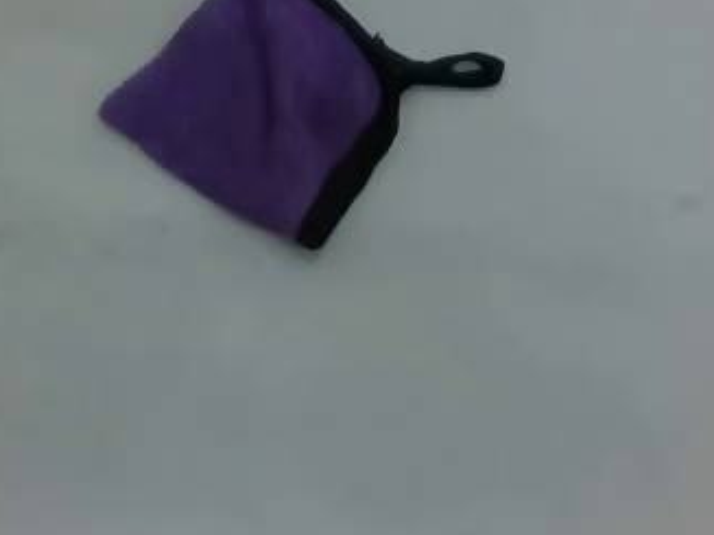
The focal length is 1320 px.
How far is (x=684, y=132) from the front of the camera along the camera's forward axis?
60.4 centimetres

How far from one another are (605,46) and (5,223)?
0.936 feet

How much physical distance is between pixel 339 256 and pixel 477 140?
8.7cm

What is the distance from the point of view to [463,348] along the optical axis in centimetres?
53.7

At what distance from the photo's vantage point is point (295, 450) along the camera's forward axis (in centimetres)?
50.8

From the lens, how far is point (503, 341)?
21.29 inches

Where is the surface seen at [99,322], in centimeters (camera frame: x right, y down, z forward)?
(-10.4, 2.2, 53.0)

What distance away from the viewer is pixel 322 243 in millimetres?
549

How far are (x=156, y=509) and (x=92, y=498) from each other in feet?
0.08

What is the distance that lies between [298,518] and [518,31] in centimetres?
26.2

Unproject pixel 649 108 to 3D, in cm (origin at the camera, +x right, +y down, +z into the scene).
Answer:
(13.0, -7.1, 61.0)

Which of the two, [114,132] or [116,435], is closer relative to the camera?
[116,435]

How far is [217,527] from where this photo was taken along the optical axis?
0.49 m

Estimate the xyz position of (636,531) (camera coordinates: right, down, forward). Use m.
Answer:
(0.103, 0.098, 0.503)

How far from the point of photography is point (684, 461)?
52.0cm

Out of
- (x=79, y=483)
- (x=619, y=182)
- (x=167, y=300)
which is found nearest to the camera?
(x=79, y=483)

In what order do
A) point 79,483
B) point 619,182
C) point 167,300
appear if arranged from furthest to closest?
1. point 619,182
2. point 167,300
3. point 79,483

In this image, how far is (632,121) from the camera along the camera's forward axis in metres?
0.60

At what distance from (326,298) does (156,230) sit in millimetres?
78

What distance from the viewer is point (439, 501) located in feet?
1.65

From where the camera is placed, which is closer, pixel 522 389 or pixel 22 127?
pixel 522 389

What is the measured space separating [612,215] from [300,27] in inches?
6.35

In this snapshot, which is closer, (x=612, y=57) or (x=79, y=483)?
(x=79, y=483)
